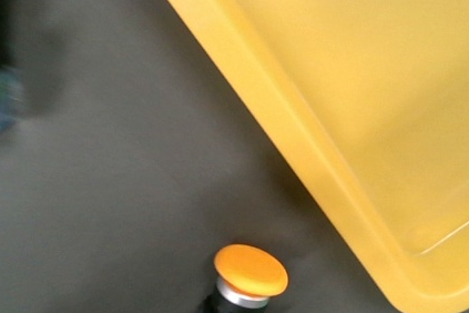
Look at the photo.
Planning a pinch grasp: is the orange-yellow button seen at x=252, y=271 narrower than the 20mm finger gap? -> no
distance camera the orange-yellow button seen at x=252, y=271
Reply in plain English. -> Looking through the camera, the orange-yellow button seen at x=252, y=271 is about 207mm away.
